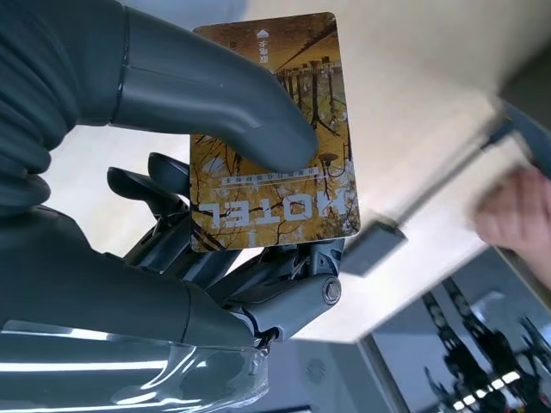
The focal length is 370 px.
camera to the grey square near (x=372, y=245) distance pls
Roughly is fine. Say it as you would aloud. Answer: three hundred seventy-one millimetres
The yellow-brown card printed HOTEL near (x=285, y=191) or the spot at (x=458, y=163), which one's closer? Answer: the yellow-brown card printed HOTEL near (x=285, y=191)
For this image, determine the depth of the spot at (x=514, y=151). Roughly is fine. Say it as you would aloud. Answer: three hundred fifty-three millimetres
If I drew a straight line from the spot at (x=468, y=21) to the spot at (x=131, y=230), how long would it be? Roughly is fine. Say it as you would aloud. Answer: two hundred seventy-six millimetres
Say the depth of the spot at (x=300, y=224). Roughly is fine. Say it as you would aloud. Answer: one hundred twenty-four millimetres
Work out whether the spot at (x=468, y=21) or the spot at (x=131, y=230) is the more distant one. Answer: the spot at (x=131, y=230)
